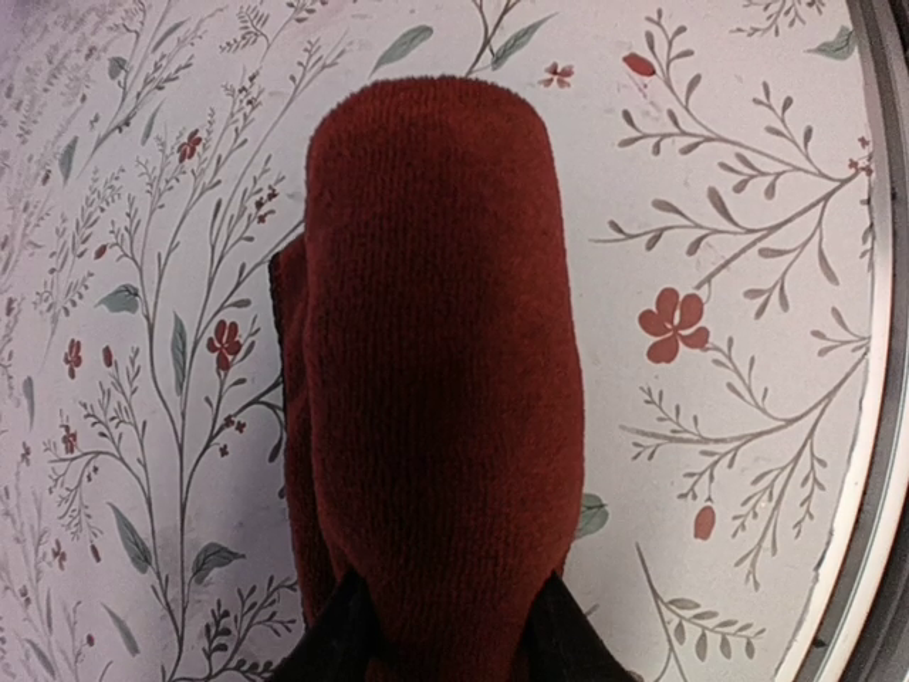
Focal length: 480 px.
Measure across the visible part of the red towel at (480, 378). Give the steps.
True size ≈ 4.9 cm
Endpoints: (305, 390), (582, 372)
Apparent size = √((582 - 305)² + (390 - 372)²) = 278 px
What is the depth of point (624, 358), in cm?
11.2
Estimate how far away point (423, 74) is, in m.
0.140
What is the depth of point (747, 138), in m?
0.111
